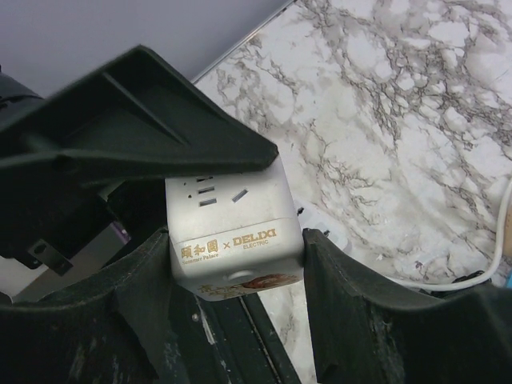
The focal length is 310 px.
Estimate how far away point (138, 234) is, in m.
0.210
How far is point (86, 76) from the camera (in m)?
0.127
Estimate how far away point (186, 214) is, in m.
0.138
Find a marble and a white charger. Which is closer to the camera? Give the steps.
Marble: at (381, 98), depth ~ 47.8 cm
White charger: at (237, 243), depth ~ 12.9 cm
Compare the depths: 12.9 < 47.8
Answer: white charger
